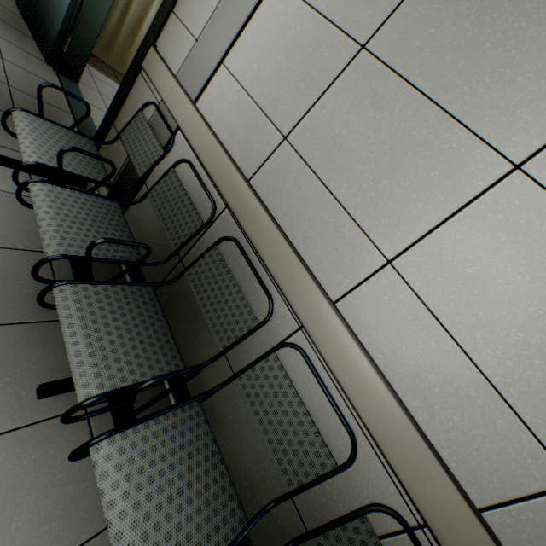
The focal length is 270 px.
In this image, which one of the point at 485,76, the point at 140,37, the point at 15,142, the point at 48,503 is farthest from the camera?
the point at 140,37

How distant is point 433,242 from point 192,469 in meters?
1.25

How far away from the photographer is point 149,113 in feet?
6.84

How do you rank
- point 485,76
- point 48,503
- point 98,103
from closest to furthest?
point 485,76 → point 48,503 → point 98,103

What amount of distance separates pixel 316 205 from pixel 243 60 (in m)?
1.03

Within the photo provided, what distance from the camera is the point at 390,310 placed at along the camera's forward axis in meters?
1.07

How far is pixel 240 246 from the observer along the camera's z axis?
142 centimetres

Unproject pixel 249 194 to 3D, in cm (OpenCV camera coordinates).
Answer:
(-12, -41, 143)

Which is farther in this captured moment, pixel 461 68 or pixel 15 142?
pixel 15 142

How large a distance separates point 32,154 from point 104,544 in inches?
74.9

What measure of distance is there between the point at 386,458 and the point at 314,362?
427mm

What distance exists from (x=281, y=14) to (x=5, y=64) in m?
2.96

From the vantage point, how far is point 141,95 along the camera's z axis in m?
2.17

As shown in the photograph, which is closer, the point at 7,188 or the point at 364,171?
the point at 364,171

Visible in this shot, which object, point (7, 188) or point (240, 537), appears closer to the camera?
point (240, 537)

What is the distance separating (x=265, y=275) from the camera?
1.40 m

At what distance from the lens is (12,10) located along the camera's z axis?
3.44 metres

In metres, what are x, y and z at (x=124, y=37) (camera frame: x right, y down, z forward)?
(-2.15, -3.41, 3.95)

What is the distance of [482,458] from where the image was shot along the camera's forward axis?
0.89 m

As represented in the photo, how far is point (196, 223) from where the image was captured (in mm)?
1583

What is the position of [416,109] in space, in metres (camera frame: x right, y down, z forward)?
(0.56, -0.63, 1.06)

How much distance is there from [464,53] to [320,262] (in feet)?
3.01

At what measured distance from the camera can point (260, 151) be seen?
4.82 feet
